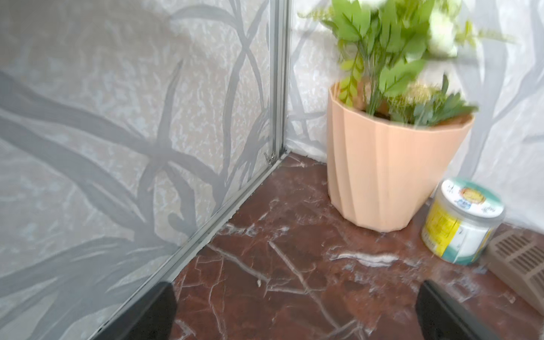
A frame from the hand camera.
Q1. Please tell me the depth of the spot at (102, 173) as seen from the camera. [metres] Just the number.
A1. 0.292

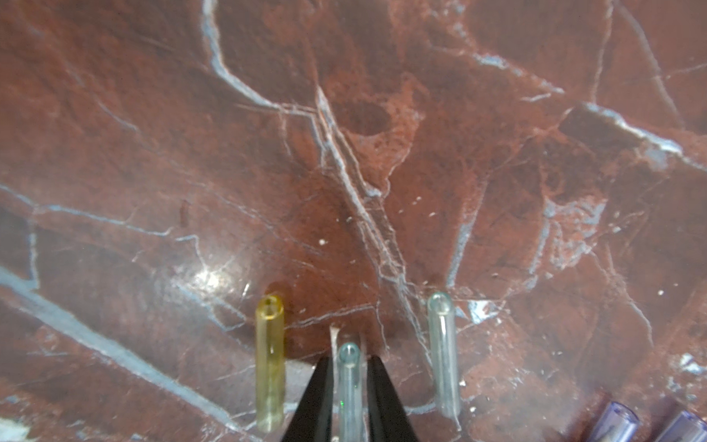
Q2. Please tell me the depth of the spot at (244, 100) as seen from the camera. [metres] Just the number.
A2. 0.072

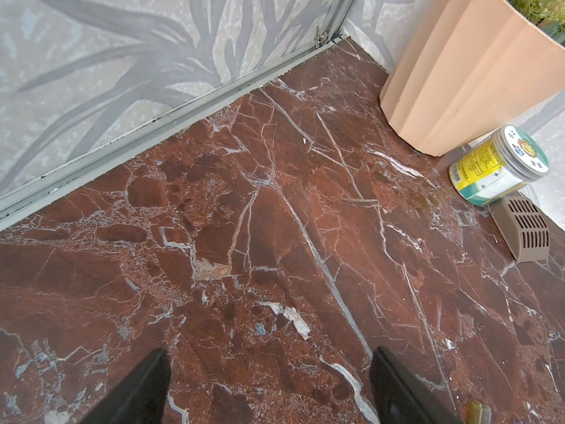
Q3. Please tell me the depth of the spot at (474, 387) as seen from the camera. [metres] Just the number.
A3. 0.289

